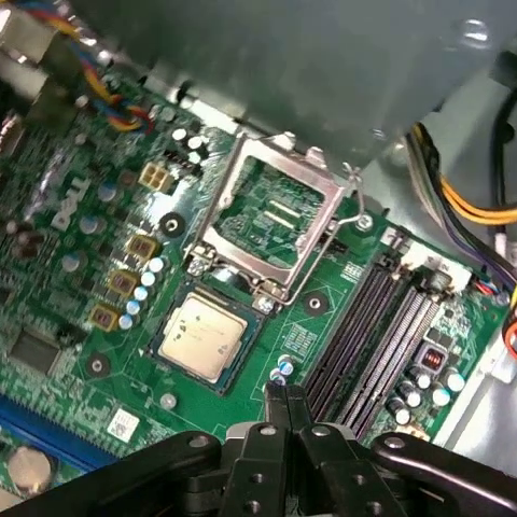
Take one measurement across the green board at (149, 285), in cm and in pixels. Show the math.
Real size ≈ 15.9 cm
Edges: (71, 431), (230, 136)
Apparent size = √((230 - 71)² + (431 - 136)²) = 335 px
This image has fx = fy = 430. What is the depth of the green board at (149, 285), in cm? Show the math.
Distance from the camera = focal length × real size / apparent size = 430 × 15.9 / 335 = 20.4 cm
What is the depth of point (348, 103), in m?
0.119
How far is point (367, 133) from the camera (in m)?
0.132
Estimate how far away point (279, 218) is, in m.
0.197
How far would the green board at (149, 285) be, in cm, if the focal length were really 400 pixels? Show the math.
Distance from the camera = focal length × real size / apparent size = 400 × 15.9 / 335 = 19.0 cm
